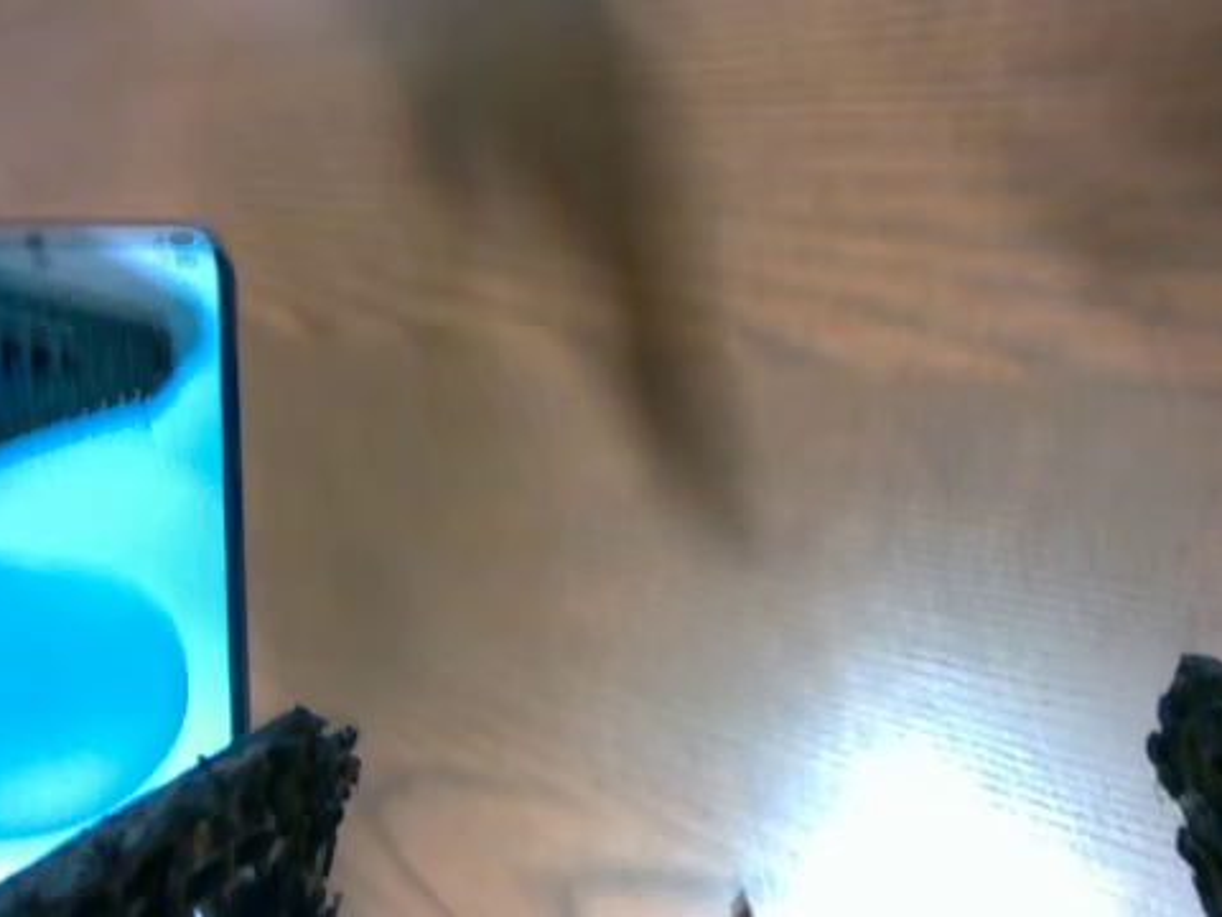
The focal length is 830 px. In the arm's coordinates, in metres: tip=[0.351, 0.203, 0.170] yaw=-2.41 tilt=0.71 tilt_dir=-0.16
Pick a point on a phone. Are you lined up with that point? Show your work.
Phone: at (75, 454)
Spot straight below the gripper: (991, 625)
Error right in the image ≈ -0.157 m
Error up in the image ≈ 0.042 m
Image right, in the arm's axes = (cos(yaw), sin(yaw)) = (cos(-2.41), sin(-2.41)) = (-0.744, -0.668)
Image up, in the arm's axes = (-sin(yaw), cos(yaw)) = (0.668, -0.744)
Move = error right × image right + error up × image up = -0.157 × (-0.744, -0.668) + 0.042 × (0.668, -0.744) = (0.145, 0.074) m
Goal = tip + move = (0.351, 0.203) + (0.145, 0.074) = (0.496, 0.277) m
Length of the move = √(0.145² + 0.074²) = 0.163 m
Lined up (within 0.02 m)? 0.163 ≥ 0.02, so no
